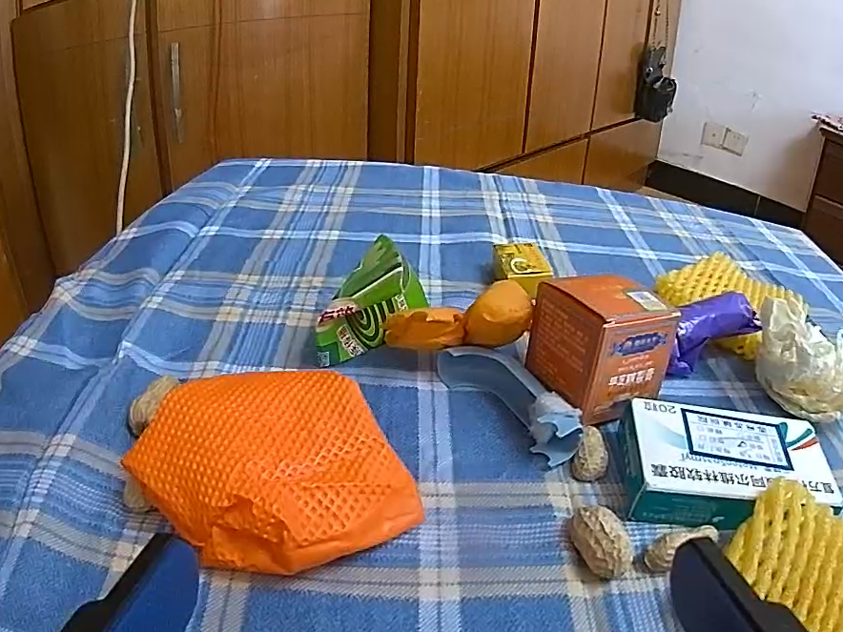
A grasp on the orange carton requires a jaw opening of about 5.9 cm.
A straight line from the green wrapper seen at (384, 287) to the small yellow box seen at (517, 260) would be 11.2 cm long.
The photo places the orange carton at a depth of 20.9 cm.
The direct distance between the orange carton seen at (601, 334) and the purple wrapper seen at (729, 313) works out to 11.3 cm.
